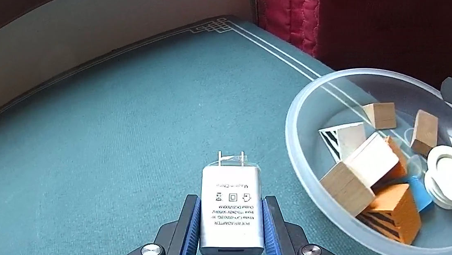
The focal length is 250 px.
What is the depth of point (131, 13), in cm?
42.4
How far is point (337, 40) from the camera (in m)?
0.33
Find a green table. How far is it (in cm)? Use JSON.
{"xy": [85, 146], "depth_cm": 26.0}
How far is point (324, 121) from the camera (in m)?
0.25
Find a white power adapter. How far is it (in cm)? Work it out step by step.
Location: (232, 212)
Endpoints: (201, 204), (262, 204)
Apparent size = 262 − 201 = 61 px
True size ≈ 2.8 cm
Depth = focal length × true size / apparent size = 250 × 2.8 / 61 = 11.5 cm
